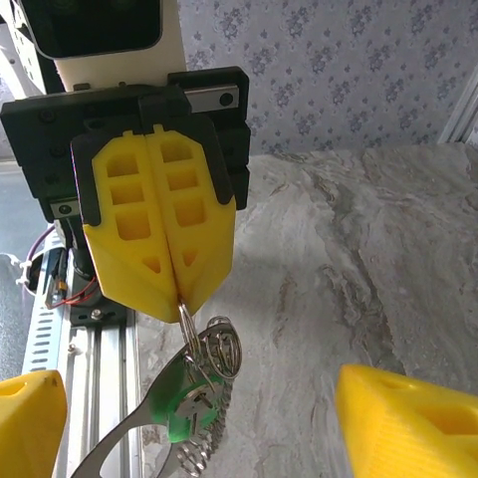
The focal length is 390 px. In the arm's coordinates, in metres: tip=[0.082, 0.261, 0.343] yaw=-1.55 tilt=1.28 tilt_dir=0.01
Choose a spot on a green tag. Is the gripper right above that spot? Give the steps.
Green tag: pixel (197, 403)
Going straight down, the gripper lands: below the image
Offset right in the image ≈ 0.000 m
Offset up in the image ≈ 0.012 m
Image right, in the arm's axes = (cos(yaw), sin(yaw)) = (cos(-1.55), sin(-1.55)) = (0.021, -1.000)
Image up, in the arm's axes = (-sin(yaw), cos(yaw)) = (1.000, 0.021)
Move = offset right × image right + offset up × image up = 0.000 × (0.021, -1.000) + 0.012 × (1.000, 0.021) = (0.012, 0.000) m
New position = tip + move = (0.082, 0.261) + (0.012, 0.000) = (0.094, 0.261) m
Length of the move = √(0.012² + 0.000²) = 0.012 m
Lined up (within 0.02 m)? 0.012 < 0.02, so yes
